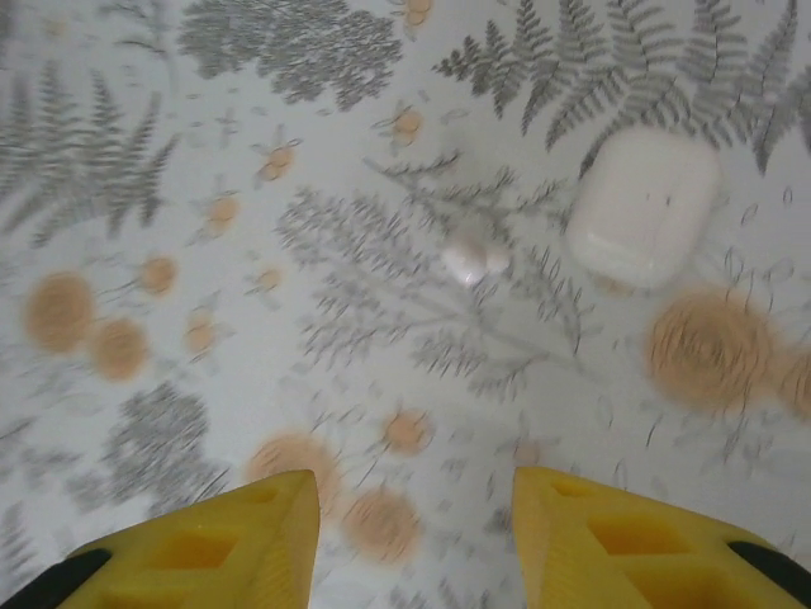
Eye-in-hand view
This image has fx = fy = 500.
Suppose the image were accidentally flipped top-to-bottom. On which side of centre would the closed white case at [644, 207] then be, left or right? right
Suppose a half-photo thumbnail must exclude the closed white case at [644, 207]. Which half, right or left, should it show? left
